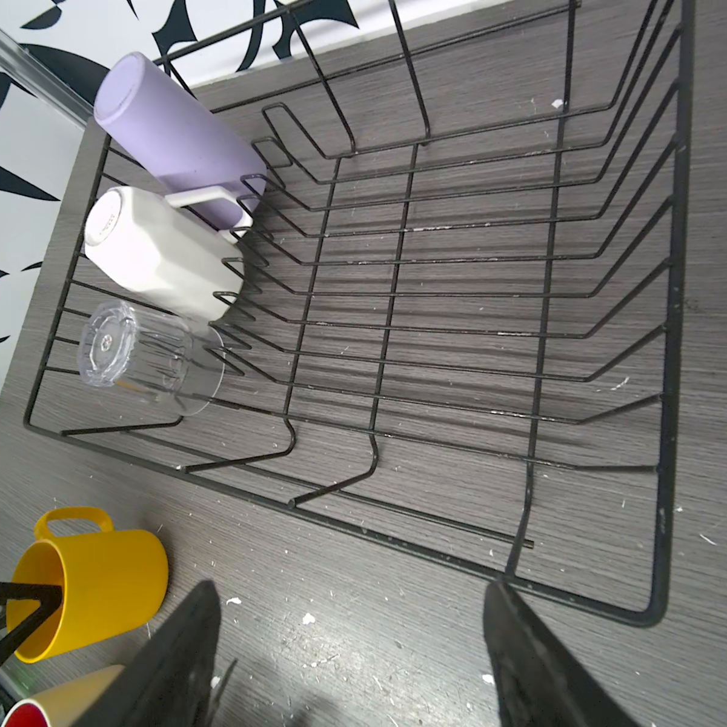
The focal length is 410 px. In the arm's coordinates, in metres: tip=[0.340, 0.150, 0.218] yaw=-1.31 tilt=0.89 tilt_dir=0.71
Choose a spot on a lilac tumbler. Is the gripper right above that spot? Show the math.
Lilac tumbler: at (167, 129)
Spot straight below the gripper: (504, 542)
Offset right in the image ~ -0.199 m
Offset up in the image ~ 0.276 m
Image right, in the arm's axes = (cos(yaw), sin(yaw)) = (cos(-1.31), sin(-1.31)) = (0.258, -0.966)
Image up, in the arm's axes = (-sin(yaw), cos(yaw)) = (0.966, 0.258)
Move = offset right * image right + offset up * image up = -0.199 * (0.258, -0.966) + 0.276 * (0.966, 0.258) = (0.215, 0.263) m
New position = tip + move = (0.340, 0.150) + (0.215, 0.263) = (0.555, 0.413) m
Length of the move = sqrt(0.215**2 + 0.263**2) = 0.340 m
Lined up (within 0.02 m)? 0.340 >= 0.02, so no
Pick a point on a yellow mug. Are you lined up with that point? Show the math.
Yellow mug: at (110, 566)
Spot straight below the gripper: (504, 542)
Offset right in the image ~ -0.295 m
Offset up in the image ~ -0.026 m
Image right, in the arm's axes = (cos(yaw), sin(yaw)) = (cos(-1.31), sin(-1.31)) = (0.258, -0.966)
Image up, in the arm's axes = (-sin(yaw), cos(yaw)) = (0.966, 0.258)
Move = offset right * image right + offset up * image up = -0.295 * (0.258, -0.966) + (-0.026) * (0.966, 0.258) = (-0.101, 0.278) m
New position = tip + move = (0.340, 0.150) + (-0.101, 0.278) = (0.239, 0.428) m
Length of the move = sqrt((-0.101)**2 + 0.278**2) = 0.296 m
Lined up (within 0.02 m)? 0.296 >= 0.02, so no
